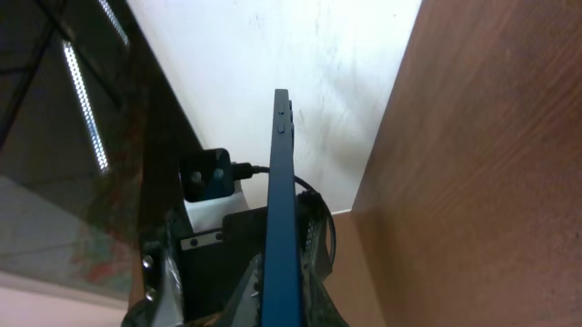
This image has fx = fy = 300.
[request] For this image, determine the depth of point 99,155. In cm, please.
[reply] 113.5 cm
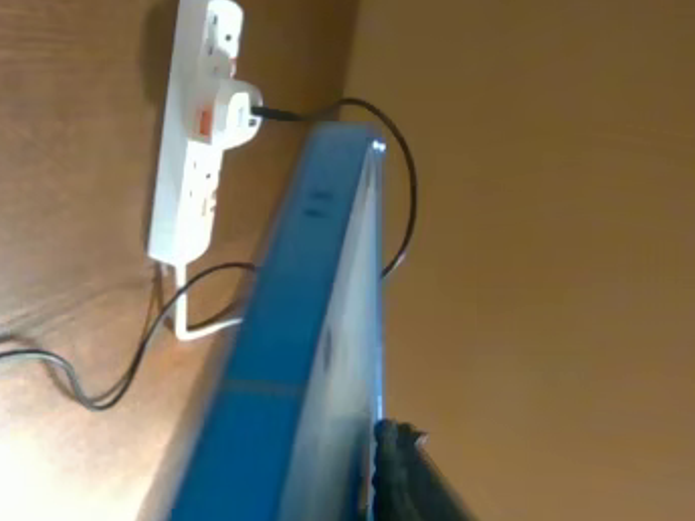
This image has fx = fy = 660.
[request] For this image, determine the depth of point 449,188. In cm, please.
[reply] 82.1 cm
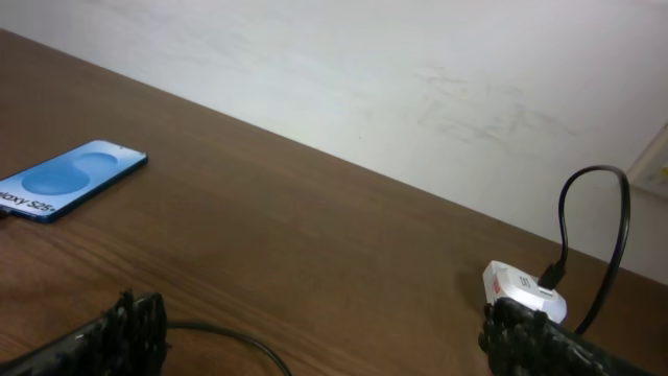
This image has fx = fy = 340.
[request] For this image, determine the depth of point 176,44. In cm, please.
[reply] 63.3 cm
